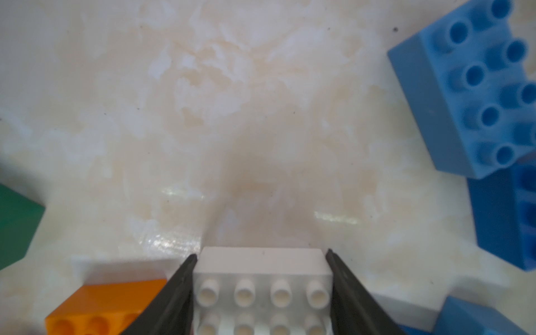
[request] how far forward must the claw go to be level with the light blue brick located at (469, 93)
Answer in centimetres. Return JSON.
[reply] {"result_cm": 1.8}
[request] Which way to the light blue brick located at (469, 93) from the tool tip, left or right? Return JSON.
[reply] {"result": "right"}
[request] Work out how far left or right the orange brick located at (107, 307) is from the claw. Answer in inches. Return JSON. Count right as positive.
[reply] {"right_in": -2.9}
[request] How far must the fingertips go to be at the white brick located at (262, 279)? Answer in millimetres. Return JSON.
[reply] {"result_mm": 21}
